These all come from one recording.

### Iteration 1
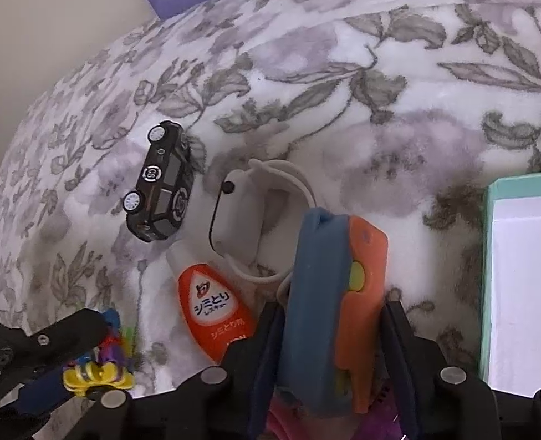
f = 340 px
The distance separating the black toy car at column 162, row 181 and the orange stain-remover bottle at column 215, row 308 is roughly 8.0 centimetres.
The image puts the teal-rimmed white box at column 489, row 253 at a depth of 8.7 centimetres.
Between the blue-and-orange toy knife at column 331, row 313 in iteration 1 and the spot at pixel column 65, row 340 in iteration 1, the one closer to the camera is the blue-and-orange toy knife at column 331, row 313 in iteration 1.
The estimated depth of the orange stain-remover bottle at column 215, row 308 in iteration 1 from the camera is 14.0 centimetres.

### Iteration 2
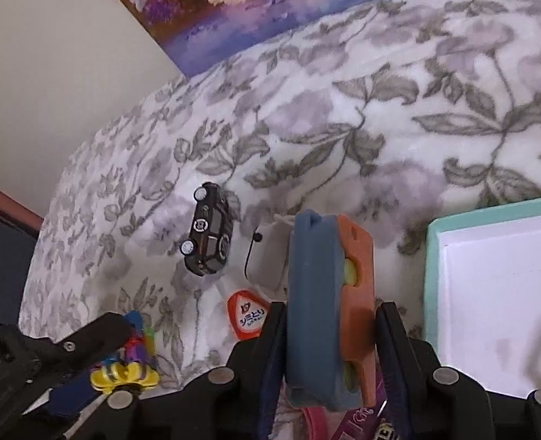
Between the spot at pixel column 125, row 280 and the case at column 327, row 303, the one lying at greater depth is the spot at pixel column 125, row 280.
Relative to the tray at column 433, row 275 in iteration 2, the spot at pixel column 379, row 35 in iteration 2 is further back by 12.6 centimetres.
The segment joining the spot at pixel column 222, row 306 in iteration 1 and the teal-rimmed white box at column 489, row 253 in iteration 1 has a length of 10.5 centimetres.
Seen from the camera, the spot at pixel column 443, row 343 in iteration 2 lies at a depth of 14.4 centimetres.
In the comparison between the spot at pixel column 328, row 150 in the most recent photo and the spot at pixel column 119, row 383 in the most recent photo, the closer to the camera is the spot at pixel column 119, row 383 in the most recent photo.
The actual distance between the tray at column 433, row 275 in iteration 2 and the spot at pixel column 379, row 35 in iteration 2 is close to 23.5 centimetres.
